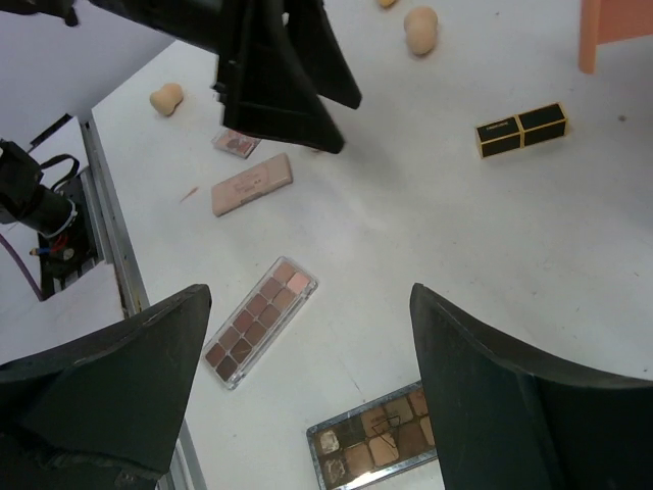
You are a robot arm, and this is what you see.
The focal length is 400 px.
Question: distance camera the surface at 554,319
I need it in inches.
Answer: about 11.6 in

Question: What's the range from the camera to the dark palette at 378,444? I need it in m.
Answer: about 0.297 m

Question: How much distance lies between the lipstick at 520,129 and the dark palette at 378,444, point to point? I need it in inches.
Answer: about 11.6 in

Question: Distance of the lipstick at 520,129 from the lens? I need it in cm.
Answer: about 35.5 cm

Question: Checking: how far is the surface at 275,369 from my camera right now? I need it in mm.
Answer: about 364 mm

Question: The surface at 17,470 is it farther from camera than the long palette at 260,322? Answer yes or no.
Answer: no

